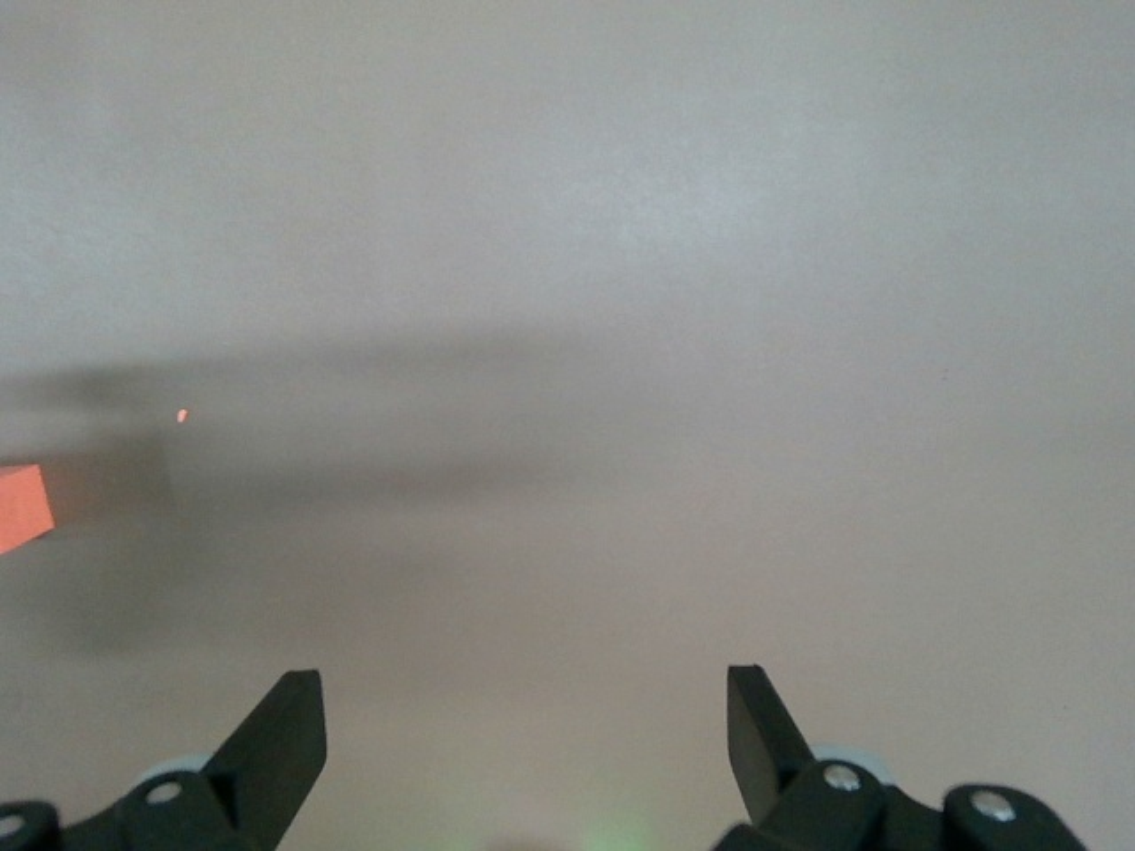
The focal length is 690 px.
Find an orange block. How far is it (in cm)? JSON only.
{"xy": [25, 513], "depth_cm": 58.0}
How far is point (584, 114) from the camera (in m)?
0.533
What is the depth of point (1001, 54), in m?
0.523
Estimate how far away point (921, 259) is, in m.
0.559
